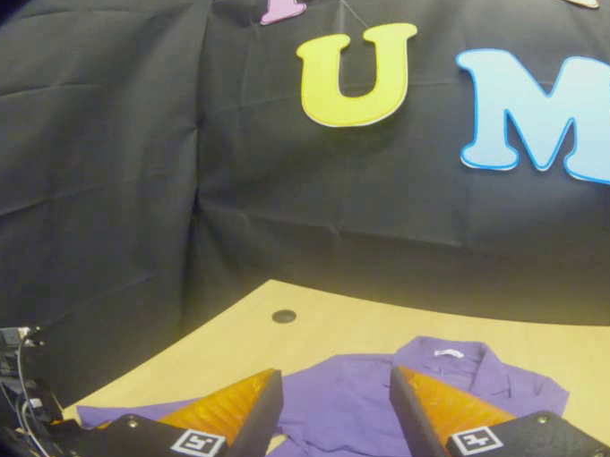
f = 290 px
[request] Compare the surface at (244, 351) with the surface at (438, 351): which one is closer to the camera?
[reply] That would be the surface at (438, 351).
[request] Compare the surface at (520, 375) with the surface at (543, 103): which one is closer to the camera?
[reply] That would be the surface at (520, 375).
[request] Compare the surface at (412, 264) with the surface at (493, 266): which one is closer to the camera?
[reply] That would be the surface at (493, 266).
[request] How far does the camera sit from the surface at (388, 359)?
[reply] 403 mm.
